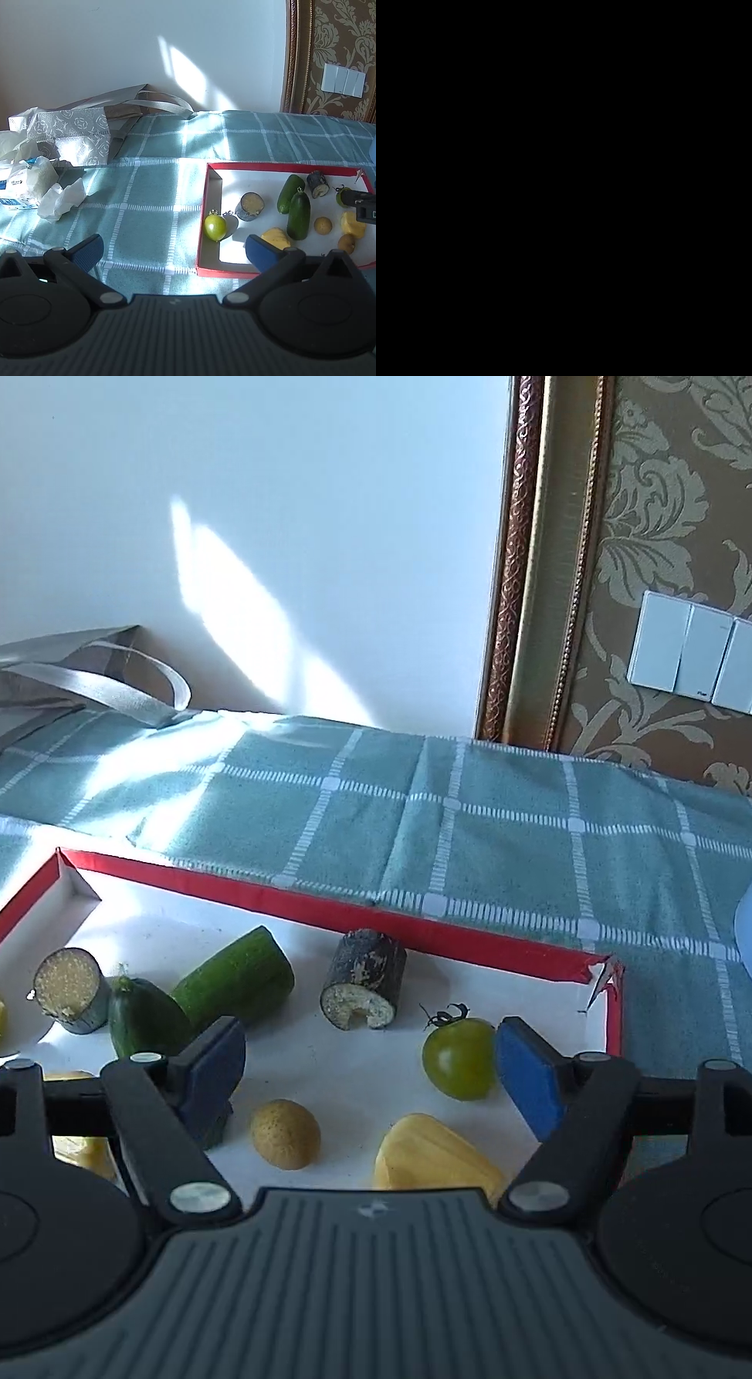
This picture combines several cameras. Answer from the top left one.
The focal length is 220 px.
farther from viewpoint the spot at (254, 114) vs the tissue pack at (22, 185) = spot at (254, 114)
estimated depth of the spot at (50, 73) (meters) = 0.585
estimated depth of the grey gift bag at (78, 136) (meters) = 0.406
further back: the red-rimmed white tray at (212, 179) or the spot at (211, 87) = spot at (211, 87)
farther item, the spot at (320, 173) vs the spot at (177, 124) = spot at (177, 124)
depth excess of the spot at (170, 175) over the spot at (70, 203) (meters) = 0.059
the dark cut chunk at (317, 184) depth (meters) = 0.312
